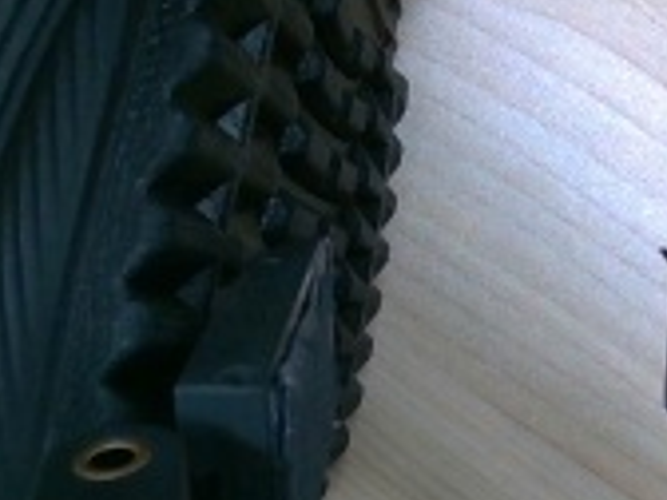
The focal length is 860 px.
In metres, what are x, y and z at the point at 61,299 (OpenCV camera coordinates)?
(-0.026, 0.005, 0.086)

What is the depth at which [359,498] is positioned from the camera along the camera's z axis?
0.536ft

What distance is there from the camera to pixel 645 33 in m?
0.178

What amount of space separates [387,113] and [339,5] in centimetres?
2.9

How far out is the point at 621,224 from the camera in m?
0.171

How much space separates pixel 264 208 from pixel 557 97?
9.9 cm

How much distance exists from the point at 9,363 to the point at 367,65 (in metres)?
0.070

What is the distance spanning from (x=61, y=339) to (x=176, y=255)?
13 millimetres

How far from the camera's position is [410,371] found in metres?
0.167

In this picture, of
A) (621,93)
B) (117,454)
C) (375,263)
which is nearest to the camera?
(117,454)

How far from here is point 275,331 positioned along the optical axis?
0.247ft

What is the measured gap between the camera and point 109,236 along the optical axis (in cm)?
8.5

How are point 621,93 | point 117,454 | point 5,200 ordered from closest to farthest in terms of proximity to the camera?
point 117,454 < point 5,200 < point 621,93

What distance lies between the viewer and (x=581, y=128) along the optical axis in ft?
0.574

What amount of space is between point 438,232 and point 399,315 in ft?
0.061

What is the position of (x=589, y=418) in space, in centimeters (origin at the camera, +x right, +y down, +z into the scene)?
(5.0, 3.3, 16.4)

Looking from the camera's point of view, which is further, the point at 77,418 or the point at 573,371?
the point at 573,371

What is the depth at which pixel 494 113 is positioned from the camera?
0.578 ft

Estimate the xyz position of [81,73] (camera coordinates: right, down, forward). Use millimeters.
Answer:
(-25, -18, 89)

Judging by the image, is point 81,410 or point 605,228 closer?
point 81,410

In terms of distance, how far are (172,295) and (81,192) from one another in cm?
1.4

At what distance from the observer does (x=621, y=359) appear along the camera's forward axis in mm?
166

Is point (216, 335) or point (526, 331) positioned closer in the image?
point (216, 335)
